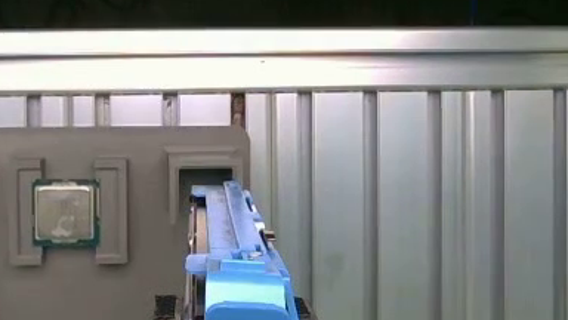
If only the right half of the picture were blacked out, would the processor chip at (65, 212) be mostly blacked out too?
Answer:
No.
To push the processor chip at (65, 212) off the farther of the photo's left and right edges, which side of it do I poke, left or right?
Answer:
Left.
